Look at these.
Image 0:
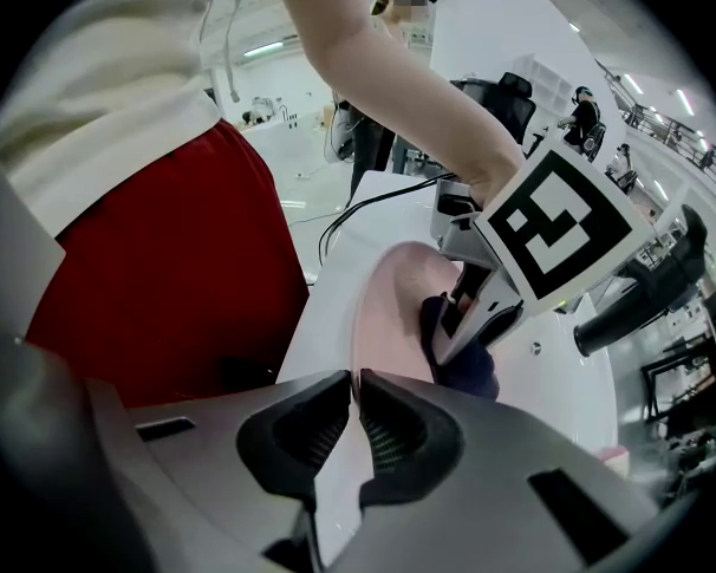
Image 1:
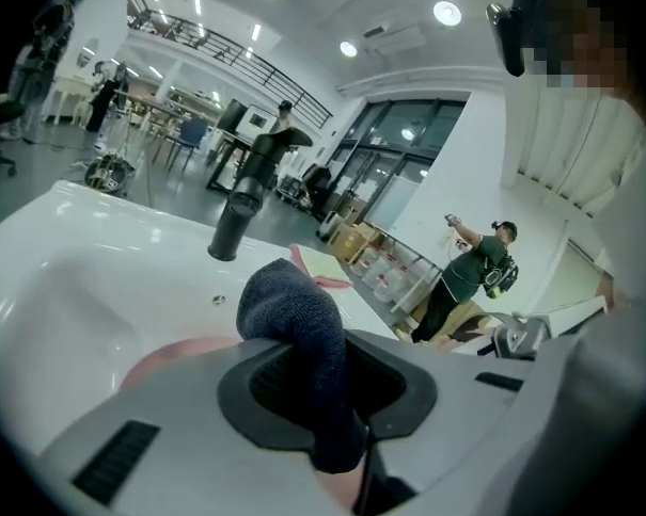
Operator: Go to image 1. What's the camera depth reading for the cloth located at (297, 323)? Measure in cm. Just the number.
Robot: 9.4
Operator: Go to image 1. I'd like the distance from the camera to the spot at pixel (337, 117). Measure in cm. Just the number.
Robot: 470.4
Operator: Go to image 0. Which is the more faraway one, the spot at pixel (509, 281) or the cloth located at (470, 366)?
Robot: cloth located at (470, 366)
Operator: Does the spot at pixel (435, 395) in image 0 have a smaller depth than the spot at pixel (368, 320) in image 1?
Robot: yes
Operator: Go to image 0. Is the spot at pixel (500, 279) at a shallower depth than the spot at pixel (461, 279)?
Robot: yes
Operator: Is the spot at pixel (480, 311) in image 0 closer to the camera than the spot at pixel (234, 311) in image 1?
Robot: yes
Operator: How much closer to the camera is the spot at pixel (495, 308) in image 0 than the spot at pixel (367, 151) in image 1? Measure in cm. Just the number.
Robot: 392.3
